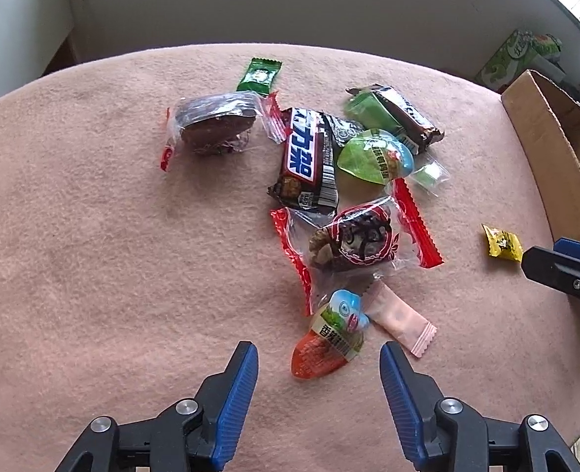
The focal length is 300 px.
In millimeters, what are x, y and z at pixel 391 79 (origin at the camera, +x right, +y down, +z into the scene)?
(89, -148, 244)

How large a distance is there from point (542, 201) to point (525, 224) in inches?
2.19

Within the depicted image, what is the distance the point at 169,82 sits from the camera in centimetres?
20.1

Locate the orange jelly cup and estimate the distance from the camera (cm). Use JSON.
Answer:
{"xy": [324, 344], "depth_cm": 13.1}

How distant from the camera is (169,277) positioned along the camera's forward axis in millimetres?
149

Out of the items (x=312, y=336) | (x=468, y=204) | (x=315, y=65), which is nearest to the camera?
(x=312, y=336)

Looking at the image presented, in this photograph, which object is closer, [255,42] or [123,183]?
[123,183]

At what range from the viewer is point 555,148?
7.94 inches

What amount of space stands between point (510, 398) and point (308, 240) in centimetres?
18.0

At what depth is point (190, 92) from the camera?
0.652 feet

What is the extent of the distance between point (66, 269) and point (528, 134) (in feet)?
1.38

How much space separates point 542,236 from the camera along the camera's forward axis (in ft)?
0.70

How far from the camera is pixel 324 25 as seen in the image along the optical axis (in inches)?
23.54

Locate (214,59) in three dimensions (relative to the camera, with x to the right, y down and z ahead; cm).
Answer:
(-6.5, -14.7, 21.6)

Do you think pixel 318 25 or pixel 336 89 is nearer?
pixel 336 89

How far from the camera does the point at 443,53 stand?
0.68 m

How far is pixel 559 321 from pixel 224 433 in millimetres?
277

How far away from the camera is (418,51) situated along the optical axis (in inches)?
26.60
